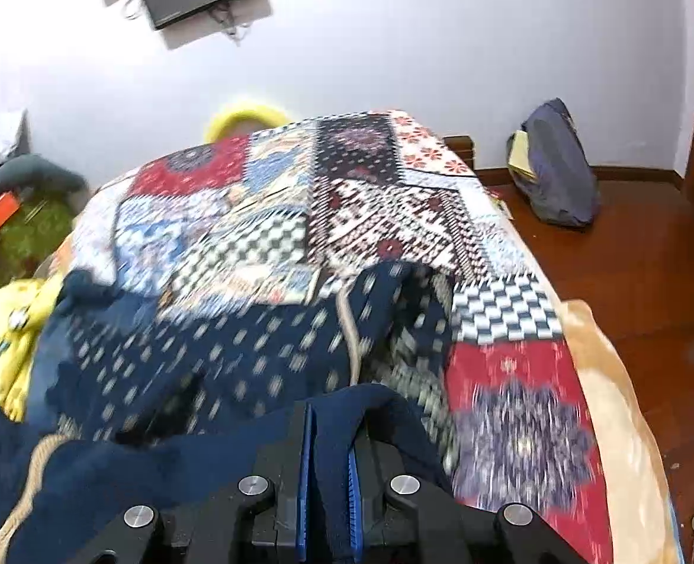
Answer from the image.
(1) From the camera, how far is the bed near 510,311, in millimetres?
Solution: I'd say 321 millimeters.
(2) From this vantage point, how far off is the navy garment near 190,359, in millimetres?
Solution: 276 millimeters or so.
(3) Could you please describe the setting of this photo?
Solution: It is a room with pale walls and a reddish-brown floor, with a bed in front of the camera.
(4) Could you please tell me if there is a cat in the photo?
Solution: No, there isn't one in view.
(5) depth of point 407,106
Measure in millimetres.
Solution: I'd estimate 1248 millimeters.
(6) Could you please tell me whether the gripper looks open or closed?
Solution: The gripper's jaws look mostly closed, with navy fabric held between them.
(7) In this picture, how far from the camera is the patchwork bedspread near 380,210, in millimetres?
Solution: 505 millimeters from the camera.
